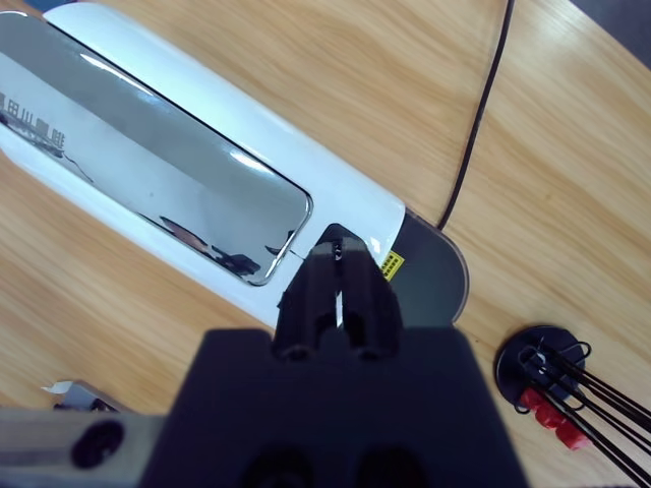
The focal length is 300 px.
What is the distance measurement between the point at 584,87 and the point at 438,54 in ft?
0.554

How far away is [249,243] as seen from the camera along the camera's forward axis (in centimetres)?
13.6

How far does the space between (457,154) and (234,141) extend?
283 mm

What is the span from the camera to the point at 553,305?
364 millimetres

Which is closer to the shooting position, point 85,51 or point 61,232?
point 85,51

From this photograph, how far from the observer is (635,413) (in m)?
0.273

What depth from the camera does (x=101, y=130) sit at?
0.420 feet

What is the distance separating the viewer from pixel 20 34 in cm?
12.2

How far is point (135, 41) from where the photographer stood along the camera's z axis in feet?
0.442

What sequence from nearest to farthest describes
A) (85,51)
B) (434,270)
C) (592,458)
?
(85,51)
(434,270)
(592,458)

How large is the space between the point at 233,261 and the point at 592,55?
0.445m

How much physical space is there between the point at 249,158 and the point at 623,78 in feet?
1.452

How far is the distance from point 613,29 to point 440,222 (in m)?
0.292

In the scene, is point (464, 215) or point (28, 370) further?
point (28, 370)

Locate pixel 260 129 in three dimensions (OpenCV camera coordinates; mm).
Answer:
(-33, -59, 138)

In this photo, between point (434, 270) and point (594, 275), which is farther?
point (594, 275)

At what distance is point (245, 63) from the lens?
0.326m

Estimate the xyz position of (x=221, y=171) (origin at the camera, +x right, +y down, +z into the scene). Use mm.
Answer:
(-49, -38, 132)

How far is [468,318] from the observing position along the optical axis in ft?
1.201

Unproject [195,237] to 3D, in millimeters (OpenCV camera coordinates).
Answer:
(-62, -10, 136)

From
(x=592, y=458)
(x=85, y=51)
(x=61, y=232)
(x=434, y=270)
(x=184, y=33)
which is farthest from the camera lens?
(x=592, y=458)

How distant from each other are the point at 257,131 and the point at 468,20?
32.4cm

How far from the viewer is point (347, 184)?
0.141 m
